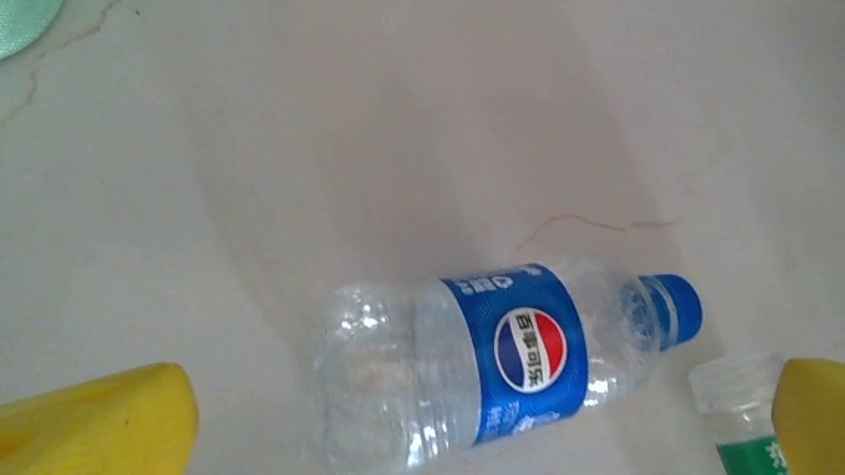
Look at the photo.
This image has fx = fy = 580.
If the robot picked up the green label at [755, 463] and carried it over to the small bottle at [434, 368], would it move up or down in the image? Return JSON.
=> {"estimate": "up"}
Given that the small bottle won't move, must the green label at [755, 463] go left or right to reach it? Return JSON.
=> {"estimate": "left"}
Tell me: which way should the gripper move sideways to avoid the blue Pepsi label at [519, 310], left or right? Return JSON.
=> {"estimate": "left"}
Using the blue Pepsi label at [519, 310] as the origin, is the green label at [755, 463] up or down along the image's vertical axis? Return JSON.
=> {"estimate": "down"}
